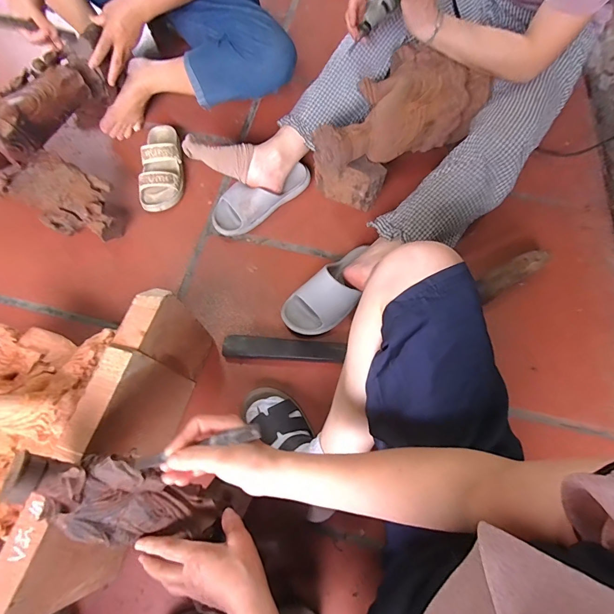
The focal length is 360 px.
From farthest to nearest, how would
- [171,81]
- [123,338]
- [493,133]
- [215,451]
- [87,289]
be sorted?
[171,81], [87,289], [493,133], [123,338], [215,451]

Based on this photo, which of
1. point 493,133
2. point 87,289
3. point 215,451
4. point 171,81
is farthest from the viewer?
point 171,81

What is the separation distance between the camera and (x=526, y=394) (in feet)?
2.359

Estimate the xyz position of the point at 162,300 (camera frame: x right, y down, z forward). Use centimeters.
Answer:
(-20.7, -0.9, 51.4)

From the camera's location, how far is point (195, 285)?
2.496 feet

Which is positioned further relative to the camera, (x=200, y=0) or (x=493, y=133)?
(x=200, y=0)

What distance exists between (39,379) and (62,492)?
0.813 feet

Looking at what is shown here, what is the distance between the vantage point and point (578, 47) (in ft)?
2.506

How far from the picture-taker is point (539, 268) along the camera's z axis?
74.0 cm

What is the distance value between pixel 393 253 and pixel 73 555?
55.3 cm

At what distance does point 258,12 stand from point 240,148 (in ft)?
0.853

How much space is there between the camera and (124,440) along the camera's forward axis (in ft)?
1.655

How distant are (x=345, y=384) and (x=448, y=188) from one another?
1.512 feet

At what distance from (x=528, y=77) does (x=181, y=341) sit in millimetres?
809

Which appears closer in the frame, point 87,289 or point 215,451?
point 215,451

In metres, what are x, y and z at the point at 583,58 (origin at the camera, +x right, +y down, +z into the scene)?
(0.601, -0.541, 0.781)

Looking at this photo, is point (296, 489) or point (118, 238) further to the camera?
point (118, 238)

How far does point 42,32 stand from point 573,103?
1261 millimetres

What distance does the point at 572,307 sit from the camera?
74.3cm

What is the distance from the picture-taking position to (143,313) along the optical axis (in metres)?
0.502

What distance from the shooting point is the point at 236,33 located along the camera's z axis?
693 mm

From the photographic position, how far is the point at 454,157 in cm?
71.8

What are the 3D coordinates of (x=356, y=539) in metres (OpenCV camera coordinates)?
(0.083, 0.390, 0.602)
